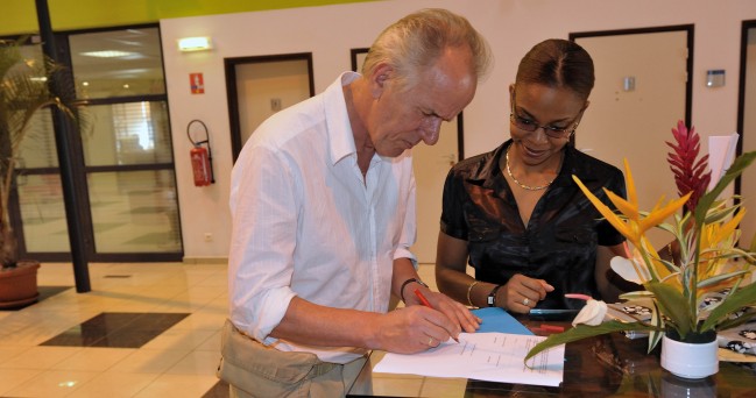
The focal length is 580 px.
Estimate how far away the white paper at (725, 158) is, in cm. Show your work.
Opposite edges: (710, 135), (711, 189)
Real span ~ 9.9 cm
Span in pixels = sqrt((711 - 710)**2 + (189 - 135)**2) = 54 px
Distance = focal length * real span / span in pixels = 580 * 9.9 / 54 = 106.3 cm
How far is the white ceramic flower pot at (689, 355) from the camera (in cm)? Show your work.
Opposite edges: (660, 357), (718, 357)
Real span ~ 11.1 cm
Span in pixels = 718 - 660 = 58 px
Distance = focal length * real span / span in pixels = 580 * 11.1 / 58 = 111.0 cm
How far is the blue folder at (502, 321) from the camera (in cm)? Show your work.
Opposite edges: (476, 331), (534, 335)
Real span ~ 14.4 cm
Span in pixels = sqrt((534 - 476)**2 + (335 - 331)**2) = 58 px
Distance = focal length * real span / span in pixels = 580 * 14.4 / 58 = 144.0 cm
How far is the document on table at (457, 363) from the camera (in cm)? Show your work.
Opposite edges: (383, 355), (563, 370)
Real span ~ 37.1 cm
Span in pixels = sqrt((563 - 383)**2 + (370 - 355)**2) = 181 px
Distance = focal length * real span / span in pixels = 580 * 37.1 / 181 = 118.9 cm
